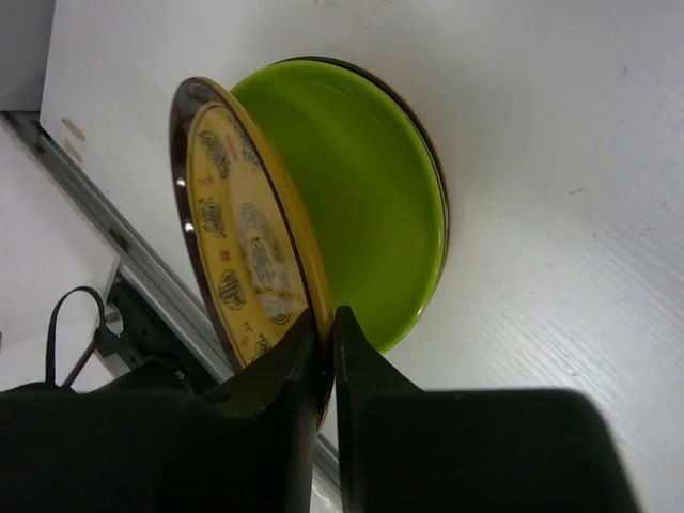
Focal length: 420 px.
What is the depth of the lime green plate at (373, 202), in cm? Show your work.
Actual span ≈ 12.5 cm
Opposite edges: (304, 57), (422, 312)
Apparent span = √((422 − 304)² + (312 − 57)²) = 281 px
Depth = focal length × actual span ÷ apparent span = 420 × 12.5 ÷ 281 = 18.7 cm
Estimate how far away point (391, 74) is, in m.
0.193
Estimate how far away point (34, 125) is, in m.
0.397
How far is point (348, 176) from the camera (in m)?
0.197
